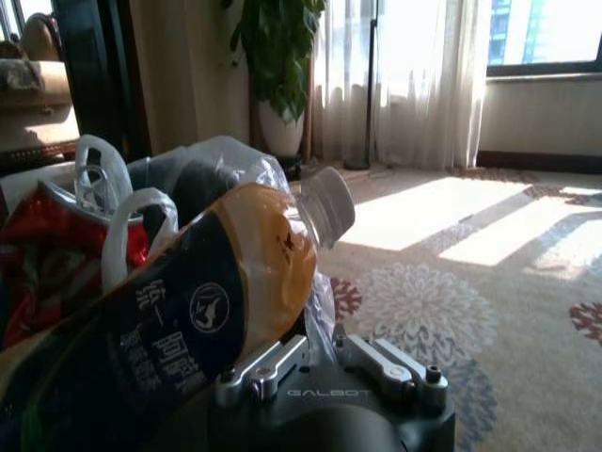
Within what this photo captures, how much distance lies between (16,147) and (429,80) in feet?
11.672

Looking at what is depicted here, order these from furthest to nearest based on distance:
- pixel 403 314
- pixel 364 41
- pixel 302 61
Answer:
pixel 364 41 → pixel 302 61 → pixel 403 314

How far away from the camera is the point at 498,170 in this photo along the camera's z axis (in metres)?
2.135

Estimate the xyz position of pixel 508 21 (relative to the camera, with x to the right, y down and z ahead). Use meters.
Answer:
(1.427, -1.100, 2.123)

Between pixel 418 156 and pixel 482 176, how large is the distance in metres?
0.450

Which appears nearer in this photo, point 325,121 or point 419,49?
point 419,49

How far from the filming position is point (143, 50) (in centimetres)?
195.6

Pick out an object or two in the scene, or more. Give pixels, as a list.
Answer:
- orange-labelled bottle [202,312]

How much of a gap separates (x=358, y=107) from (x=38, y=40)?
3127 mm

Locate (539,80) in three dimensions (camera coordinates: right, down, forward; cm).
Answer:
(156.0, -75.0, 201.6)

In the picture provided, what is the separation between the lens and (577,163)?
202.8 cm

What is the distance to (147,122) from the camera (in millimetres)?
2056

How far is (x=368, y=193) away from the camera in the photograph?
1854 mm

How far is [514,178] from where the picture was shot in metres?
1.978

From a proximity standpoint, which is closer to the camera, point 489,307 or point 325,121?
point 489,307

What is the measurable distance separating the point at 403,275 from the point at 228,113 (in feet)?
5.512

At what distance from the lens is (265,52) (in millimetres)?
1821

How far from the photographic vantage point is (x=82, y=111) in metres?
2.357
